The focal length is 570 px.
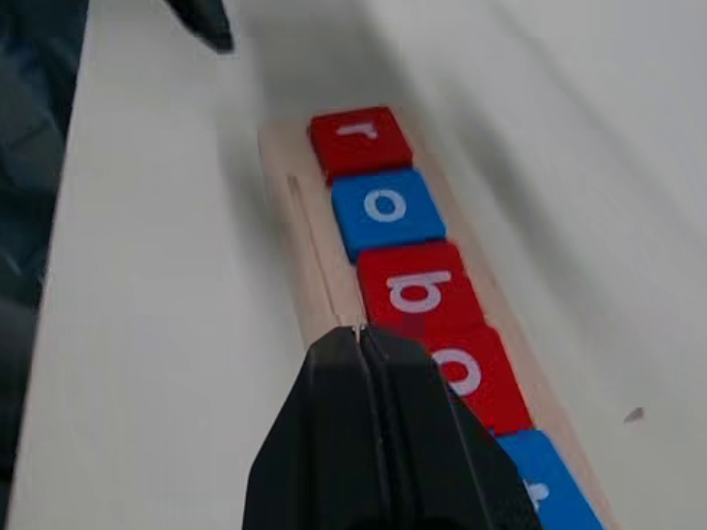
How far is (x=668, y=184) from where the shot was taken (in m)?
0.21

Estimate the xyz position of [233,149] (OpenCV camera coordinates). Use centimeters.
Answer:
(-4.6, -4.4, 21.6)

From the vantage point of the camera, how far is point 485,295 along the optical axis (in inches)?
6.97

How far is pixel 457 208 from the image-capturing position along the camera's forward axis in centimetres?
19.8

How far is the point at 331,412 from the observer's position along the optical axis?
6.9 cm

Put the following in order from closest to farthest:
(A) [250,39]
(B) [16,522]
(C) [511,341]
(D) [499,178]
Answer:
(B) [16,522], (C) [511,341], (D) [499,178], (A) [250,39]

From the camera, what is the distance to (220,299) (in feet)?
0.57

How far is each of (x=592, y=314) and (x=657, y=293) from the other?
0.02m

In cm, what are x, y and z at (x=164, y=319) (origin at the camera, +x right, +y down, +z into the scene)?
(-5.8, 1.7, 17.0)

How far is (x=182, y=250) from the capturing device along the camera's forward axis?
0.19 m

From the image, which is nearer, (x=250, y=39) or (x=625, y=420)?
(x=625, y=420)

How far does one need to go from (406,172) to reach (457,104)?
0.06 metres

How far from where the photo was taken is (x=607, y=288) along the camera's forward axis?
18.6cm

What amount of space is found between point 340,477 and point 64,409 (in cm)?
12.1

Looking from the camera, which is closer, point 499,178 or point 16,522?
point 16,522

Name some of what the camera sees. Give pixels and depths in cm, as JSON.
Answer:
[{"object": "wooden tray", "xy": [297, 227], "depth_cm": 18.9}]

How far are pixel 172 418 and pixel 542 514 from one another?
3.77 inches

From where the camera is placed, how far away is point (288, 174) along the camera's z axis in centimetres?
20.4
